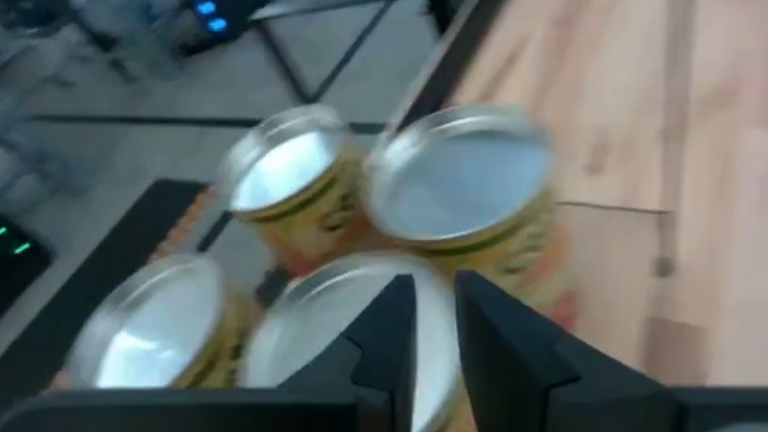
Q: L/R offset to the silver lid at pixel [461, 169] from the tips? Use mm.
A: Right: 17 mm
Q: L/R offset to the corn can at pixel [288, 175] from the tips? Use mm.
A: Left: 55 mm
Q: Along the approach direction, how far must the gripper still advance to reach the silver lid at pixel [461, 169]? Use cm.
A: About 7.7 cm
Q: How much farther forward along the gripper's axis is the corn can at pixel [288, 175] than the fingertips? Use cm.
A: About 11.2 cm
